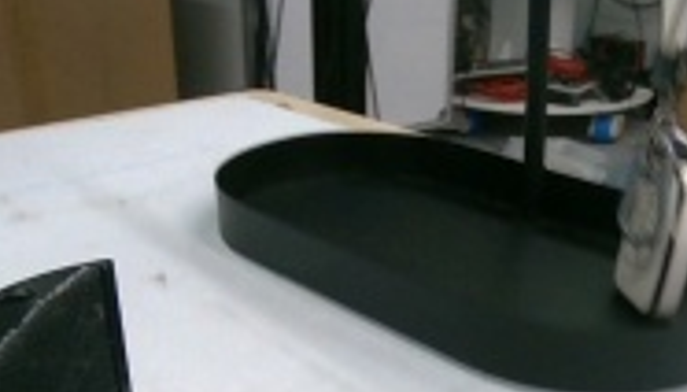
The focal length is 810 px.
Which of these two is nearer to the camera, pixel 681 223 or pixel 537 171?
pixel 681 223

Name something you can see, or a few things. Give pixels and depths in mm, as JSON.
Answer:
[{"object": "fob", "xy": [662, 223], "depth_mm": 322}]

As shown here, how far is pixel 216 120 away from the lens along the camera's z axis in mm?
678

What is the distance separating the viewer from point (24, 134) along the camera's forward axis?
2.129 ft

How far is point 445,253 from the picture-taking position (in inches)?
16.05

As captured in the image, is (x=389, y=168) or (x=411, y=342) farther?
(x=389, y=168)

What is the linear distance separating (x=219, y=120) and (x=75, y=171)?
0.15m

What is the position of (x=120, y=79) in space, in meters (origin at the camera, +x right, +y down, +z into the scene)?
(-0.520, -0.270, 1.987)

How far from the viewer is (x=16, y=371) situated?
0.07m

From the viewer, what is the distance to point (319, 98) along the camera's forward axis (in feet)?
5.00

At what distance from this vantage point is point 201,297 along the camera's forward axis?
1.216ft

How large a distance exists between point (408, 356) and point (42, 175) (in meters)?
0.33

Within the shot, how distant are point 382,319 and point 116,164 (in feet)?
0.97

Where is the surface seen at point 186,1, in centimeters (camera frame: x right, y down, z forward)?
(-43.1, -53.9, 235.8)

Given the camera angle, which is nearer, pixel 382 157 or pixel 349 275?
pixel 349 275

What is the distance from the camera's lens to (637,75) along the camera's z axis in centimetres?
313.8

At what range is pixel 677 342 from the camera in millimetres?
279

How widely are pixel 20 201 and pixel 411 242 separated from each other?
0.24 meters
